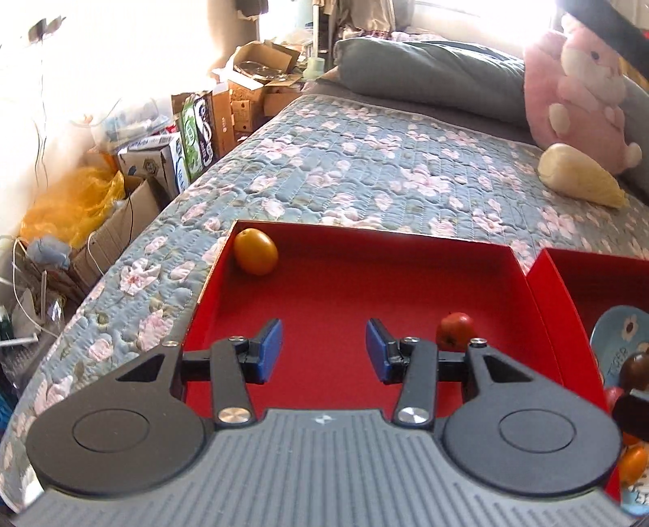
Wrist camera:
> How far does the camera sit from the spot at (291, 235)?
about 9.3 in
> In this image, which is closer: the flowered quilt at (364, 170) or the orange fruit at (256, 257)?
the orange fruit
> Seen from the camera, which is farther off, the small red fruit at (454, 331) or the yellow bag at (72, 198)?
the yellow bag
